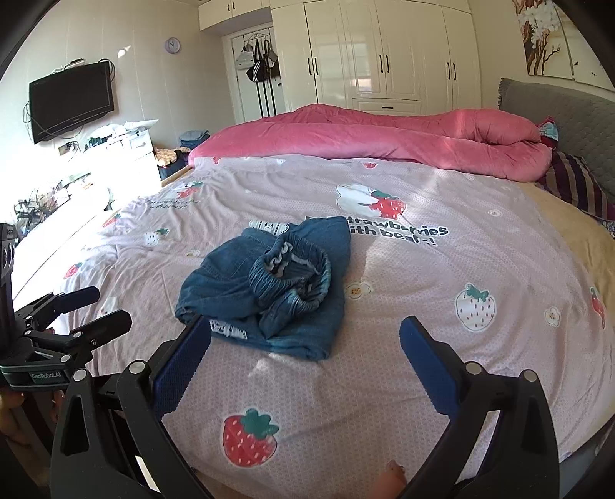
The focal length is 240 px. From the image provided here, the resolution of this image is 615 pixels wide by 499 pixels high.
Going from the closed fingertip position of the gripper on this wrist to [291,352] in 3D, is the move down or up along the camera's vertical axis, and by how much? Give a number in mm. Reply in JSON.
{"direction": "down", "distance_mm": 60}

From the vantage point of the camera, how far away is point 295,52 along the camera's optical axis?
194.6cm

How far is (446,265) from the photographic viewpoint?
0.956 ft

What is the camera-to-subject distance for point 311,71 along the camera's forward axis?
2077 millimetres

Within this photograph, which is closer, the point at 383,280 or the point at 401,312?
the point at 401,312

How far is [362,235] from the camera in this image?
374 mm

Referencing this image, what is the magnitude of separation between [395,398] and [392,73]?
112.43 inches

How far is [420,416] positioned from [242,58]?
3856 millimetres

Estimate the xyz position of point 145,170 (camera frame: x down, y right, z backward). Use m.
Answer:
(-0.624, -1.209, -1.404)

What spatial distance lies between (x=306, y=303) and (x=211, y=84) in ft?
11.114

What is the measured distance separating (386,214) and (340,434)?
0.373 meters

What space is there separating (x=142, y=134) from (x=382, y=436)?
2022 mm

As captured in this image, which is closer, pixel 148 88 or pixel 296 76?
pixel 148 88

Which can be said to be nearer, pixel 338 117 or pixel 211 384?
pixel 211 384

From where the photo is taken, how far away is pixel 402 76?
6.179 ft

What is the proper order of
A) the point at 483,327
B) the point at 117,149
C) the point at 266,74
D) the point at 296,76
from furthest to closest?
the point at 266,74
the point at 296,76
the point at 117,149
the point at 483,327

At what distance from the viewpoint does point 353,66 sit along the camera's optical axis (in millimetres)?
1950

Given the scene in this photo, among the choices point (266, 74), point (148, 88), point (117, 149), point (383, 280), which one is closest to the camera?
point (383, 280)

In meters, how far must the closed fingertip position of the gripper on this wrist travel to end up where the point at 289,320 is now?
0.103

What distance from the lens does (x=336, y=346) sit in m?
0.221

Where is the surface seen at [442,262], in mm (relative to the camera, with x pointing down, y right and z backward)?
(14, 197, -298)

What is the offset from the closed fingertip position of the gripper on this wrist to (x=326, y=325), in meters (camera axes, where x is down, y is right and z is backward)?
(0.033, 0.019, -0.090)

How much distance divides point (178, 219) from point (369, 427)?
1.812 ft

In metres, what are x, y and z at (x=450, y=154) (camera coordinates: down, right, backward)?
(-0.318, 0.466, -0.604)

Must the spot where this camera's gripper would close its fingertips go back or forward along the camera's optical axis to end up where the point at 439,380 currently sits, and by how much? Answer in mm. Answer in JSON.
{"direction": "back", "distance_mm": 65}

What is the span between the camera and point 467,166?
59.5 centimetres

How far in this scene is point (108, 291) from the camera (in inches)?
12.65
